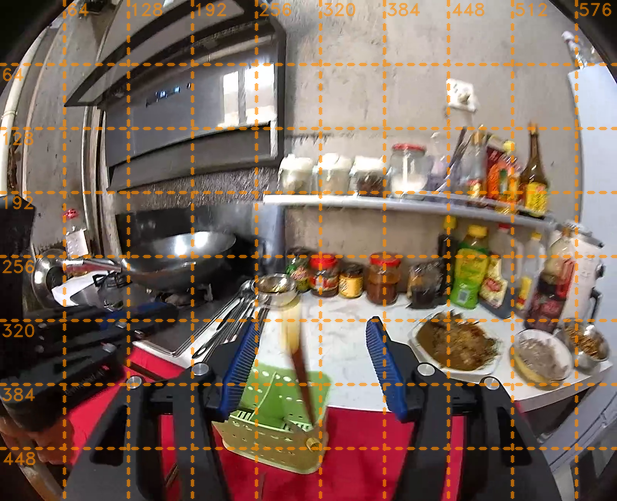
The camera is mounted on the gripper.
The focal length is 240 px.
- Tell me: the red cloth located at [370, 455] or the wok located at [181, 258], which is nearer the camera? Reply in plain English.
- The red cloth is nearer.
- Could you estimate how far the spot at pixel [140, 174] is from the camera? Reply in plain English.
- Depth: 73.1 centimetres.
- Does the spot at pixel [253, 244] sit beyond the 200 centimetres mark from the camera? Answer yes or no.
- no
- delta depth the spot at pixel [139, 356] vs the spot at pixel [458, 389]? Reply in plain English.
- by 32.7 centimetres
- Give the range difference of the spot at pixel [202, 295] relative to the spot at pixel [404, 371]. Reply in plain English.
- The spot at pixel [202, 295] is 54.1 centimetres farther back.
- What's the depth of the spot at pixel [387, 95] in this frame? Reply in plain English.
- 50.8 centimetres.
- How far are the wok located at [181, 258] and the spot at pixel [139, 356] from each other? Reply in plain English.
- Around 39.7 centimetres, point to point.
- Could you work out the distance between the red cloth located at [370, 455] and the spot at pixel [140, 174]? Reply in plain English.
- Straight line: 111.4 centimetres.
